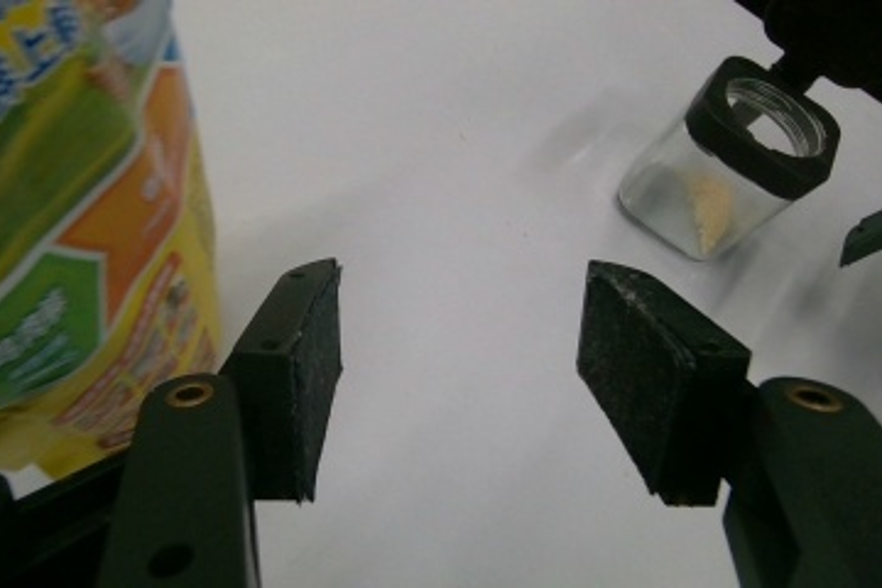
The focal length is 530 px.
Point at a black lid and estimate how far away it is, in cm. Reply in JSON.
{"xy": [785, 175], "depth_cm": 25.7}
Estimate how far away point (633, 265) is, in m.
0.313
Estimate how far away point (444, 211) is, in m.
0.294
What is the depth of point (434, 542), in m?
0.214
